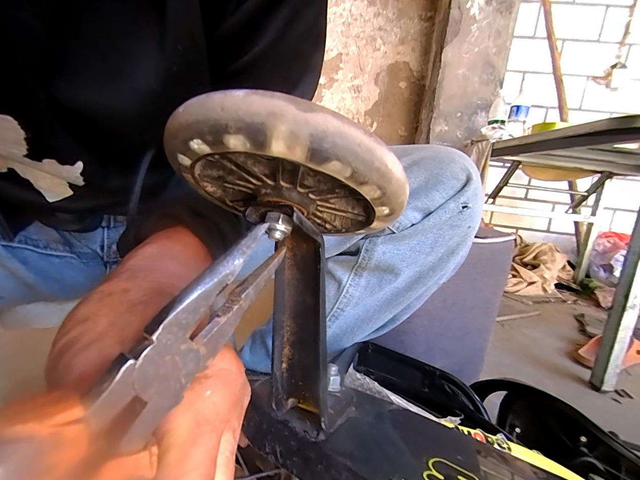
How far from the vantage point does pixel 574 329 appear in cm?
87.9

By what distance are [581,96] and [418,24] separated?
0.794 metres

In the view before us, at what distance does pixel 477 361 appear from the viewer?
1.718 ft

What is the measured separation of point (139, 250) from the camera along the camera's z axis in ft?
0.517

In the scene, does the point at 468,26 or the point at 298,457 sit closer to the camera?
the point at 298,457

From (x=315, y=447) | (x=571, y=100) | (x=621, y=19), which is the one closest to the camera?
(x=315, y=447)

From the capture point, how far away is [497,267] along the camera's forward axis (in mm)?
471

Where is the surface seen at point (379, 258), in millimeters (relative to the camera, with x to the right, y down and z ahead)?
(58, 18, 285)

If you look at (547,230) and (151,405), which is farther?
(547,230)

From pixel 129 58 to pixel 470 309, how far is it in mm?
510

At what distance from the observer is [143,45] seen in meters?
0.152

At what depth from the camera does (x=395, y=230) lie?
272 millimetres

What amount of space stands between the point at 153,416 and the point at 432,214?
253 mm

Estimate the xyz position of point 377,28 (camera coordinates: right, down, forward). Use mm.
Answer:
(289, -1051, 1452)

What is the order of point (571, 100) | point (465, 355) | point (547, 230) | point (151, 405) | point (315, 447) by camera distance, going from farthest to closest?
point (547, 230) > point (571, 100) > point (465, 355) > point (315, 447) > point (151, 405)

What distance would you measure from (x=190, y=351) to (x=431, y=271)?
0.254 metres

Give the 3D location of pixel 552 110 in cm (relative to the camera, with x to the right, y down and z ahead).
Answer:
(102.2, -57.0, 127.3)

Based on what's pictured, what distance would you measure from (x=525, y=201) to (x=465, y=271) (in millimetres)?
1340

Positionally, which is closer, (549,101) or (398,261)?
(398,261)

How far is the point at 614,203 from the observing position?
133.4 cm

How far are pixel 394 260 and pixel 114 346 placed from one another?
234 millimetres

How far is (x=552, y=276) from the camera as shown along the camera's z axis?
114.2 cm

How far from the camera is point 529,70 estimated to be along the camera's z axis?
1.305 m
